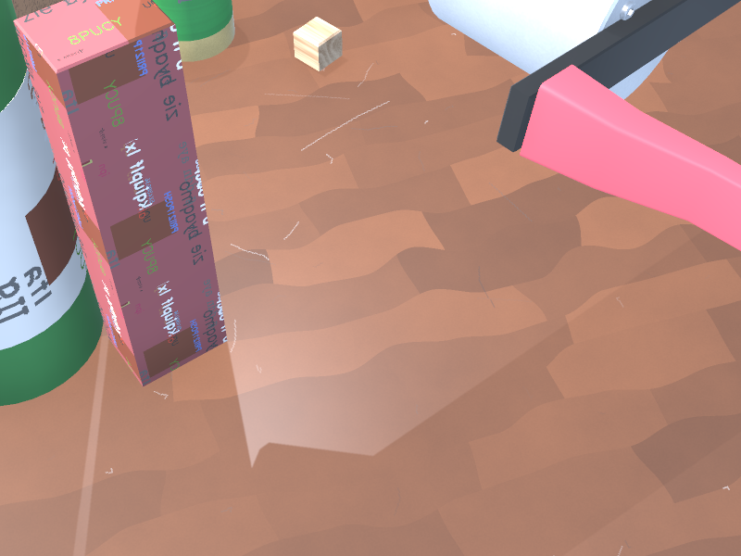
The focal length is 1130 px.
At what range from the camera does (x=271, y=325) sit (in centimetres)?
53.5

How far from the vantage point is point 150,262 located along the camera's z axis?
0.46 meters

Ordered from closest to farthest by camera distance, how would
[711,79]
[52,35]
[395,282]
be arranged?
[52,35] < [395,282] < [711,79]

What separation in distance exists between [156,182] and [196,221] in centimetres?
3.3

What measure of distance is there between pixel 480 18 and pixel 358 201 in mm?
285

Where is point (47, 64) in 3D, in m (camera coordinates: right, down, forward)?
(-0.107, -0.071, 0.375)

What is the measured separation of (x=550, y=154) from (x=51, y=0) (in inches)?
14.09

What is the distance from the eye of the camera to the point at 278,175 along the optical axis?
0.60 metres

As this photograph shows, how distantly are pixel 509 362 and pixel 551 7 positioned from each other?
25.9 cm

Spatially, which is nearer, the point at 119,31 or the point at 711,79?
the point at 119,31

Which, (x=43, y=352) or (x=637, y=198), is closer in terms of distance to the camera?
(x=637, y=198)

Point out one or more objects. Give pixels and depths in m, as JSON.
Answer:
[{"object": "box", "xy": [129, 173], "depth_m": 0.420}]

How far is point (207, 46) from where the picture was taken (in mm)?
653

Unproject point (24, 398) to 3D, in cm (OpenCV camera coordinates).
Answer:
(-15.6, 5.4, 50.7)

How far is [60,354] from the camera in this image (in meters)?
0.50

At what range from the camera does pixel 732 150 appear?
0.61 metres

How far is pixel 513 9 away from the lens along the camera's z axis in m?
0.29

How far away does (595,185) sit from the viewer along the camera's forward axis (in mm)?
262
